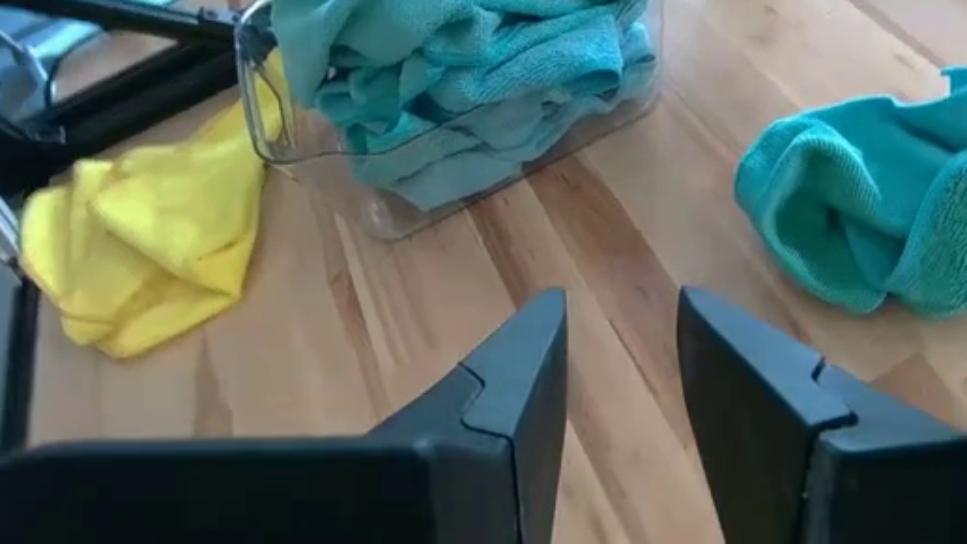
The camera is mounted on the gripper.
**What side-to-side motion aligns the claw with the teal cloth located at (908, 204)?
a: 15.0cm to the left b: 15.0cm to the right**
b

**Give me the fingertip distance to the yellow towel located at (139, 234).
a: 43.6cm b: 27.1cm**
a

